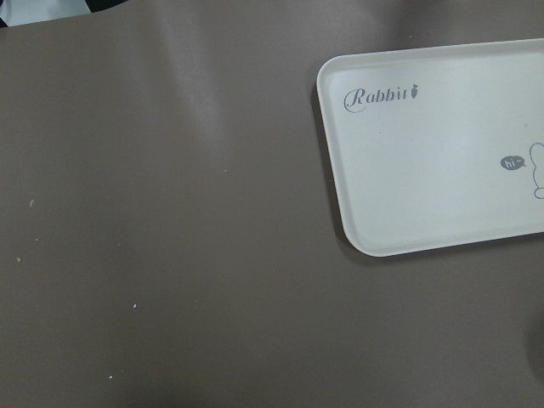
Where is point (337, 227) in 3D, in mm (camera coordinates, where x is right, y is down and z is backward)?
(66, 21, -400)

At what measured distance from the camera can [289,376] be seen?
1.201ft

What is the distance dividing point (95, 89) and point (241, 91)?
0.152 meters

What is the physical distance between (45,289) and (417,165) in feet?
1.275

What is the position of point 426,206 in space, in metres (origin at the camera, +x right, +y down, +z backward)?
(0.160, 0.000, -0.412)

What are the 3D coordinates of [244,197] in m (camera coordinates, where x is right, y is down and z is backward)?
(-0.028, -0.009, -0.400)

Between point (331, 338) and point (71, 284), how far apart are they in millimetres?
249

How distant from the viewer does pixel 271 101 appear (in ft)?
1.394

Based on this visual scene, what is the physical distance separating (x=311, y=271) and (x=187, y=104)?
216 millimetres

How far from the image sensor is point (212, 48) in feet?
1.422

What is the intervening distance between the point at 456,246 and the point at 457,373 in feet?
0.404

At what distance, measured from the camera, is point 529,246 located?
0.412m

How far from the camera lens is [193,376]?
0.360 metres

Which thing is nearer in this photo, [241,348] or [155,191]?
[241,348]

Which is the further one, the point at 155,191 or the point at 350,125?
the point at 350,125

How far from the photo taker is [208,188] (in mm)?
399

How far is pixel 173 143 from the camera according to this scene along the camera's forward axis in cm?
40.6

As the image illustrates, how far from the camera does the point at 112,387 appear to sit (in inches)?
13.88

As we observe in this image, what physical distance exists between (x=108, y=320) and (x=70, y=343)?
1.49 inches

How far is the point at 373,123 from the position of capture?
1.403 ft
